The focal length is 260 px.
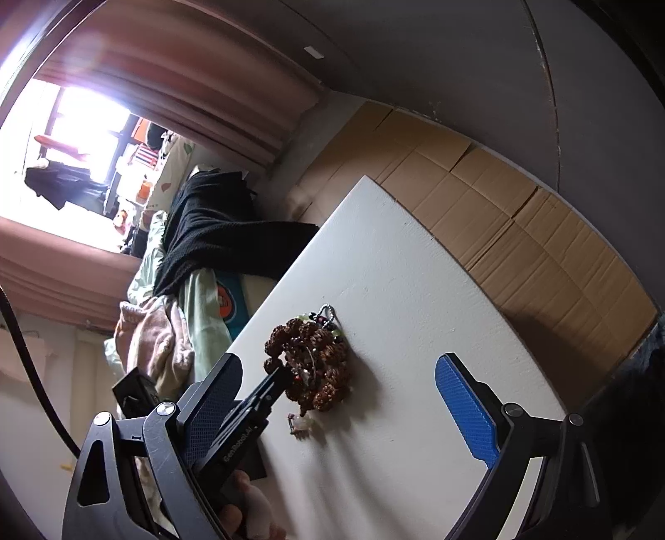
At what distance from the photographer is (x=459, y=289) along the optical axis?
163 millimetres

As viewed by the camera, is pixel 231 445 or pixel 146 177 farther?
pixel 146 177

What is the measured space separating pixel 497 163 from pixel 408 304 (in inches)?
25.35

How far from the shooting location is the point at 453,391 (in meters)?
0.092

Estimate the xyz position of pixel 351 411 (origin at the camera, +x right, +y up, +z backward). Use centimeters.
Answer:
(1.3, -10.9, -20.4)

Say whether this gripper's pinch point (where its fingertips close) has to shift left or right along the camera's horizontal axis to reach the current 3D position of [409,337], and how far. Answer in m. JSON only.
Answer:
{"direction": "right", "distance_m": 0.054}

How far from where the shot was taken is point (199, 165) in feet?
4.022

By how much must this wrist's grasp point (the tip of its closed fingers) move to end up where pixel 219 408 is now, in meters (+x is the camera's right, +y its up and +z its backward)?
(-0.047, -0.012, 0.043)

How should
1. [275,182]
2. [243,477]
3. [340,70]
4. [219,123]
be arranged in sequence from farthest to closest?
[275,182]
[219,123]
[340,70]
[243,477]

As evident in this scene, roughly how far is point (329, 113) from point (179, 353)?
136.1cm

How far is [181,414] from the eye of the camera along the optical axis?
0.227 feet

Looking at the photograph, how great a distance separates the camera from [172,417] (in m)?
0.065

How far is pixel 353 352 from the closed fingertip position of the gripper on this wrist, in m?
0.093

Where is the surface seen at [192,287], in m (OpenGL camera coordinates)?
(-0.392, -0.003, -0.622)

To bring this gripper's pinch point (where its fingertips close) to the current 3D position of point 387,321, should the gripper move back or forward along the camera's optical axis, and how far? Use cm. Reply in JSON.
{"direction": "forward", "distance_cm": 7.2}

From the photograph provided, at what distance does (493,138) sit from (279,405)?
0.762 m

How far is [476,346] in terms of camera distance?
147 mm

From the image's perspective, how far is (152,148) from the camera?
1.243 meters

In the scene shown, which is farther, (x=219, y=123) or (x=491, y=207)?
(x=219, y=123)

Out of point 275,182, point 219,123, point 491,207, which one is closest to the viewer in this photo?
point 491,207

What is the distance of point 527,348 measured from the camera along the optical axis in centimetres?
12.3

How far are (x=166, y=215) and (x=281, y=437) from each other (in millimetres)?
1494

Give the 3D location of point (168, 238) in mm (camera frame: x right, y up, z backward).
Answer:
(-798, 225, -1013)

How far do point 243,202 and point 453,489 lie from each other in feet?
3.948

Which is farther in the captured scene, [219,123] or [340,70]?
[219,123]

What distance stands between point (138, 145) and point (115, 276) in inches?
43.77

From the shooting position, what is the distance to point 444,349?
0.163 m
